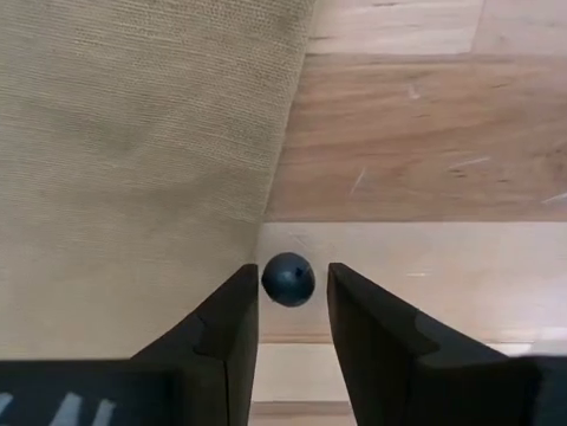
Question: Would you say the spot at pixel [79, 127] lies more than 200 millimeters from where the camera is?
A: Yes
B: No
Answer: B

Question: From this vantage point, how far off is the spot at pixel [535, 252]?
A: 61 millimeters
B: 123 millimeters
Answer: B

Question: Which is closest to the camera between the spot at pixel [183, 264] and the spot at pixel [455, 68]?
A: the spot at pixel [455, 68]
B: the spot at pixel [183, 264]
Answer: A

